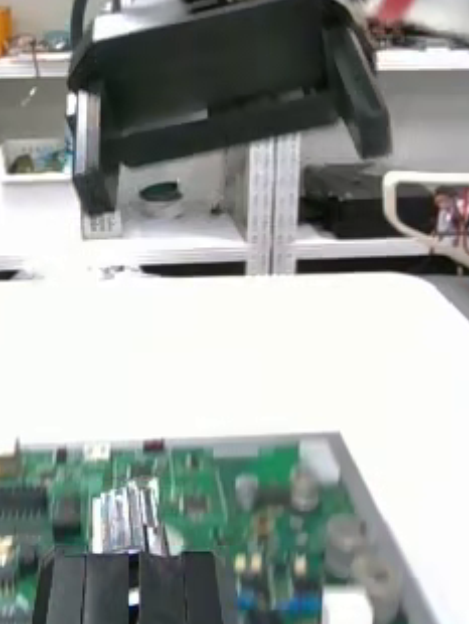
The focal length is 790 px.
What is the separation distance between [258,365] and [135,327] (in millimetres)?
156

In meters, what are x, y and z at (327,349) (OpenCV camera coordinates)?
(0.093, 0.036, 0.839)

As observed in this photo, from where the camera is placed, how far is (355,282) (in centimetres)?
102.5

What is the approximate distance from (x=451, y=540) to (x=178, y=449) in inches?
10.45

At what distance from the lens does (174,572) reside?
0.338ft

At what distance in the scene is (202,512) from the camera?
34.7 cm

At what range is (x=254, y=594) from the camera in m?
0.30

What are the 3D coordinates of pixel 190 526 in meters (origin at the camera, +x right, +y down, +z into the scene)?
(-0.019, 0.088, 0.339)

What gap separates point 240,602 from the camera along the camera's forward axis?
0.30 meters

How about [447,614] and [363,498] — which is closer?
[363,498]

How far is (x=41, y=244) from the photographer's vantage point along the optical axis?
2447 mm

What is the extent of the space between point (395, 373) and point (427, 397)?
52 millimetres

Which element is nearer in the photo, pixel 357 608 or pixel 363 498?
pixel 357 608

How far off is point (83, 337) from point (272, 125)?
54.3 cm

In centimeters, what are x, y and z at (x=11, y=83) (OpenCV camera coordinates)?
(-72.5, -74.2, 244.9)

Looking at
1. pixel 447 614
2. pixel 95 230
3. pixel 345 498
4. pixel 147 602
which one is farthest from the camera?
pixel 95 230

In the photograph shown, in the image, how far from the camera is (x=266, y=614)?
0.29 metres

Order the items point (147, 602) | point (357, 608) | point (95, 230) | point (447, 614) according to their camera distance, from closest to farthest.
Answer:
point (147, 602) < point (357, 608) < point (447, 614) < point (95, 230)

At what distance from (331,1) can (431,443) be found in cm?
45.9

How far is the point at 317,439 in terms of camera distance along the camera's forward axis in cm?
40.0

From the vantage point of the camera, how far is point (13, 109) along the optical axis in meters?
2.48

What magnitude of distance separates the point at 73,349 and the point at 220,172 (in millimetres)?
2140

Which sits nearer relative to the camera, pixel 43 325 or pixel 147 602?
pixel 147 602
